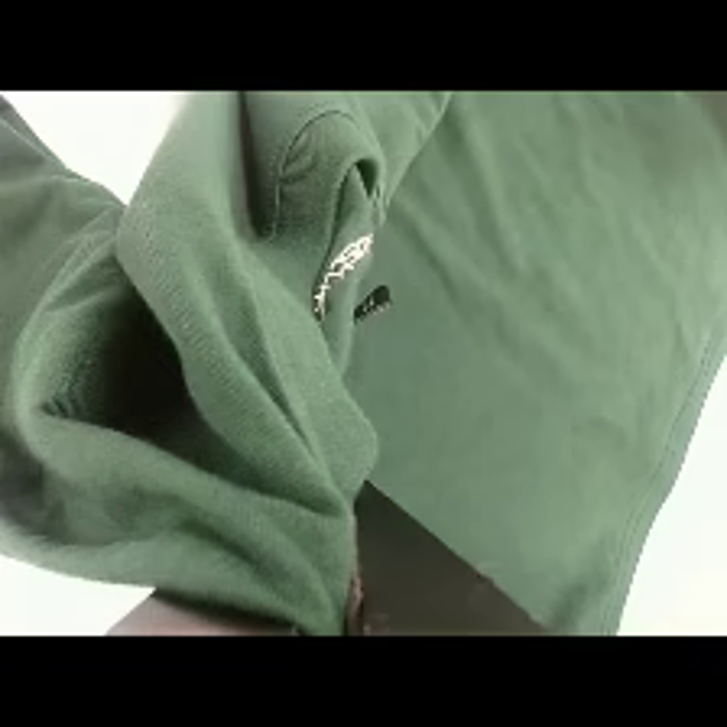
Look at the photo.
Of the point at (98, 124) and the point at (702, 553), which sits deeper in the scene? The point at (702, 553)
Of the point at (141, 121) and the point at (683, 572), which sits deeper in the scene? The point at (683, 572)
Of the point at (121, 137) and the point at (689, 585), which sits deeper in the scene? The point at (689, 585)
